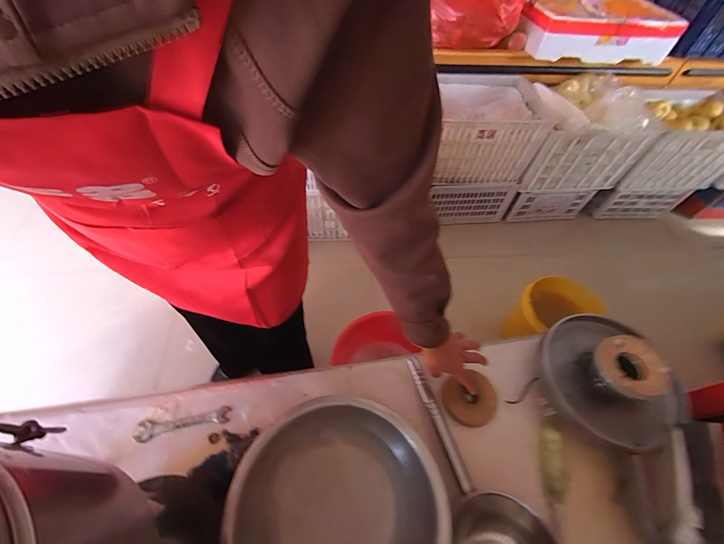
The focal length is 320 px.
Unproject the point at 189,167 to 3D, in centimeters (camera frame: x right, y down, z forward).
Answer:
(-12.3, -7.4, 22.4)

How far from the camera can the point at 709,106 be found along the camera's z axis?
1.475 m

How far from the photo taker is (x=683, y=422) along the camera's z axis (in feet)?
1.846

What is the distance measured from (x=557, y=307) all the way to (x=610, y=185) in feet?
2.630

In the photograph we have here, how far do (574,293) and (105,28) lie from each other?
52.74 inches

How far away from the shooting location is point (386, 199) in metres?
0.286

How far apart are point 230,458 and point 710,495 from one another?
2.626 feet

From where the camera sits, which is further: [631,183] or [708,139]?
[631,183]

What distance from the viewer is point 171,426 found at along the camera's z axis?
0.576m

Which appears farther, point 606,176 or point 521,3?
point 606,176

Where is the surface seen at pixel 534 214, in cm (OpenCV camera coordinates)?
(88.9, -29.4, 162.3)

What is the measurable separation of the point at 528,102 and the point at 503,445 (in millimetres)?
1323

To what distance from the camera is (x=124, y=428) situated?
1.869 feet

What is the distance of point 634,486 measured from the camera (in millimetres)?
516

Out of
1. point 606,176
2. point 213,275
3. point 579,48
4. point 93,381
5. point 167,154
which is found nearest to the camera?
point 167,154

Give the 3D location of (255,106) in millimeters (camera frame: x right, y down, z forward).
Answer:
(-58, -90, 172)

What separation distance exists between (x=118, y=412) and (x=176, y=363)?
2.136 ft

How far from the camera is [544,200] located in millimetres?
1537

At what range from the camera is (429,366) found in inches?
20.63

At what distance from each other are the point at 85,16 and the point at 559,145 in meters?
1.531

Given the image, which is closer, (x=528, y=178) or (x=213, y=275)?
(x=213, y=275)

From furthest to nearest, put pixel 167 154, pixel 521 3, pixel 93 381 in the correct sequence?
pixel 521 3 → pixel 93 381 → pixel 167 154

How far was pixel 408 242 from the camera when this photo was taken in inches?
12.53
